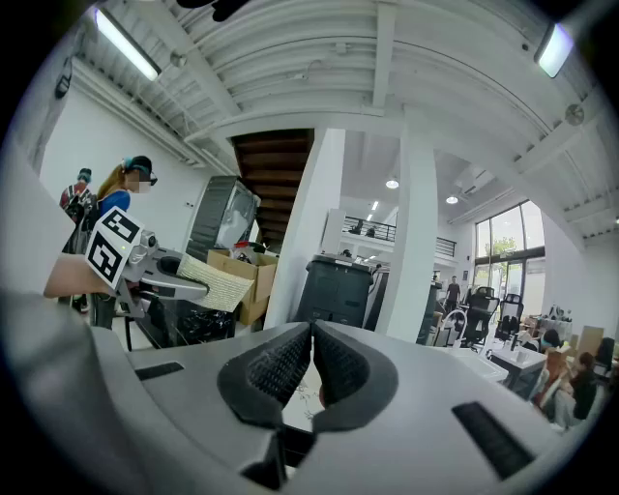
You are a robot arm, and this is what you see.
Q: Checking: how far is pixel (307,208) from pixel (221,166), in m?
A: 2.22
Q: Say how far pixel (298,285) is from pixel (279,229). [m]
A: 1.57
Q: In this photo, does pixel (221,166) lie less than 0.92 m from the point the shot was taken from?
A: Nope.
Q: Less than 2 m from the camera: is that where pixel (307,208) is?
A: Yep.
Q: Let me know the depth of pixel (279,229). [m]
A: 2.82
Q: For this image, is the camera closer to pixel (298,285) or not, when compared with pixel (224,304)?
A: Nope.
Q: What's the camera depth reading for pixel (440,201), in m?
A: 3.52
